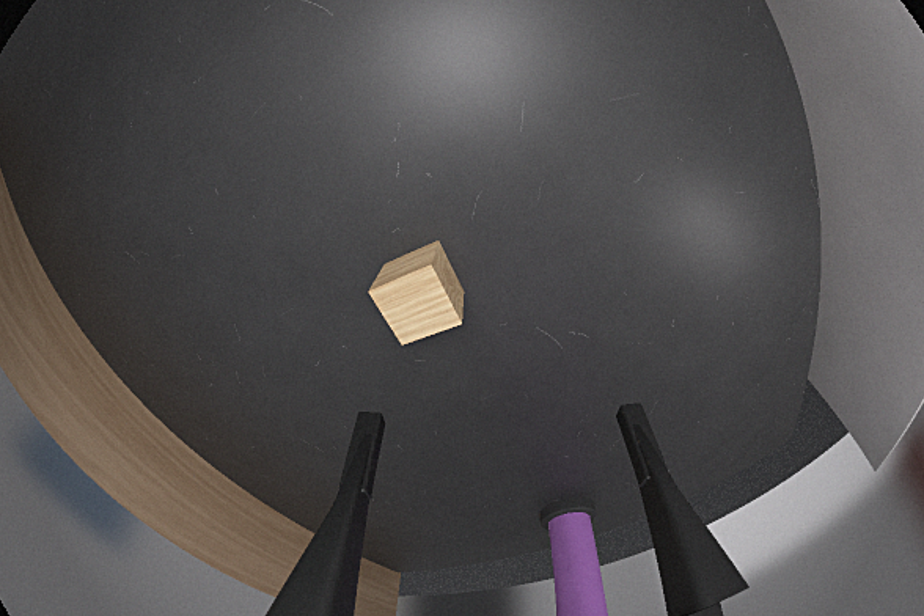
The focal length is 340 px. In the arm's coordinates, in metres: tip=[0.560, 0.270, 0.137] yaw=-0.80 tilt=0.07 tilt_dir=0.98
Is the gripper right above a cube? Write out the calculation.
Cube: pixel (418, 294)
Where the gripper would land: (489, 259)
Gap right in the picture: about -0.047 m
Gap up in the picture: about -0.005 m
Picture right, in the arm's axes = (cos(yaw), sin(yaw)) = (cos(-0.80), sin(-0.80)) = (0.697, -0.717)
Picture up, in the arm's axes = (-sin(yaw), cos(yaw)) = (0.717, 0.697)
Move = gap right * picture right + gap up * picture up = -0.047 * (0.697, -0.717) + (-0.005) * (0.717, 0.697) = (-0.036, 0.030) m
New position = tip + move = (0.560, 0.270) + (-0.036, 0.030) = (0.524, 0.300) m
Length of the move = sqrt((-0.036)^2 + 0.030^2) = 0.047 m
Lined up (within 0.02 m)? 0.047 >= 0.02, so no
